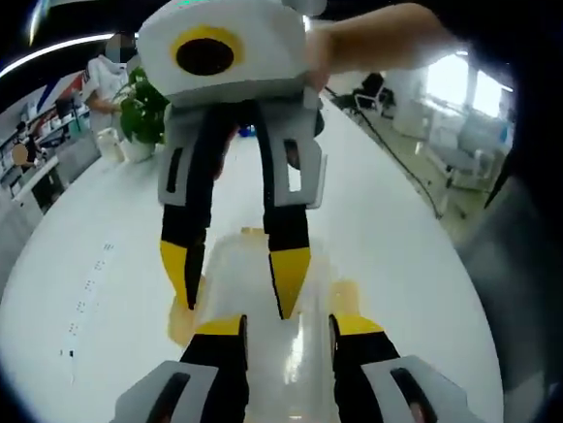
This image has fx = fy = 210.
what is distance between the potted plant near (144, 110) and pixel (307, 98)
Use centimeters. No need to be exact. approx. 48 cm
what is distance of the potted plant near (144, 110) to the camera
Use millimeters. approx. 370 mm
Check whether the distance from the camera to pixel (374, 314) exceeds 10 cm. yep
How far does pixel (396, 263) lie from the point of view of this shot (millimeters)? approx. 242 mm
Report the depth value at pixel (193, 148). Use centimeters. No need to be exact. approx. 11 cm
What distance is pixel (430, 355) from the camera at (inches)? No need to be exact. approx. 5 in
